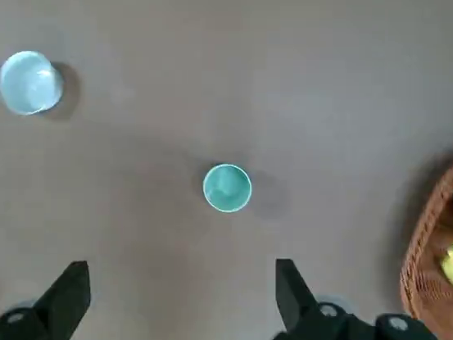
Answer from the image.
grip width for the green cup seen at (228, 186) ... 8.5 cm
